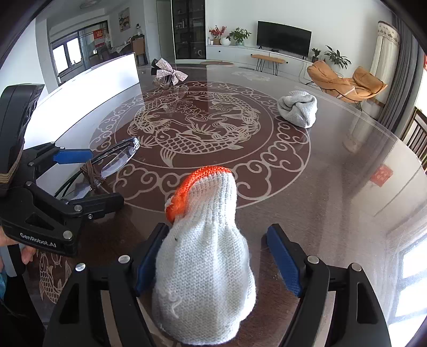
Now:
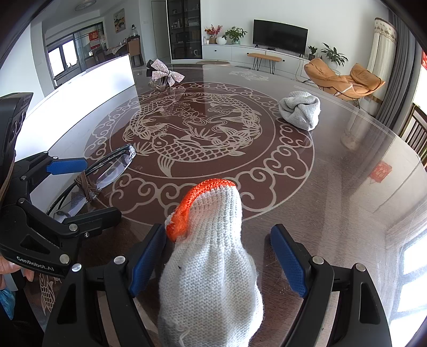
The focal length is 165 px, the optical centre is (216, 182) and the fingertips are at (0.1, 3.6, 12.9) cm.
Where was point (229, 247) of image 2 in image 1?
[223, 224]
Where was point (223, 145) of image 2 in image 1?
[222, 139]
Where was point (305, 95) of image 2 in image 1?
[302, 94]
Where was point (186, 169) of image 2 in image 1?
[186, 161]
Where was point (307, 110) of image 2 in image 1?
[304, 108]
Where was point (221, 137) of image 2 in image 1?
[220, 132]
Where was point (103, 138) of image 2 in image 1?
[108, 132]
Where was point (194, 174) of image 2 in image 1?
[194, 165]
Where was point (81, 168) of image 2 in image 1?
[87, 158]
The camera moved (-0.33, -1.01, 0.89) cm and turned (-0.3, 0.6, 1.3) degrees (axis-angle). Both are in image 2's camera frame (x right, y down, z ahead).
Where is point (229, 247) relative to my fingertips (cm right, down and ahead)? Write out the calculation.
Same point in image 1: (223, 224)
Lens distortion: too large to triangulate
Estimated depth ≈ 7.7 cm
Right of the camera ≈ 0.7 cm
Down from the camera ≈ 3.2 cm
Offset = (right, down, depth) − fingertips = (0.7, 3.2, 7.7) − (0.1, 3.6, 12.9) = (0.6, -0.4, -5.2) cm
Between the fingers? no
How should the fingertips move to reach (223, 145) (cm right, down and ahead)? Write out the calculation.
Same point in image 1: (222, 139)
Lens distortion: small
Without the rotation = (222, 139) rotated by (0.3, -0.6, -1.3) degrees = (219, 138)
Parallax in y = 138 − 145 = -7 px, too small to triangulate
Estimated depth ≈ 18.2 cm
Right of the camera = (x − centre x) × depth ÷ focal length = (223 − 216) × 18.2 ÷ 165 = 0.8 cm
Down from the camera = (y − centre y) × depth ÷ focal length = (145 − 182) × 18.2 ÷ 165 = -4.1 cm
Offset = (right, down, depth) − fingertips = (0.8, -4.1, 18.2) − (0.1, 3.6, 12.9) = (0.7, -7.7, 5.3) cm
Between the fingers? no
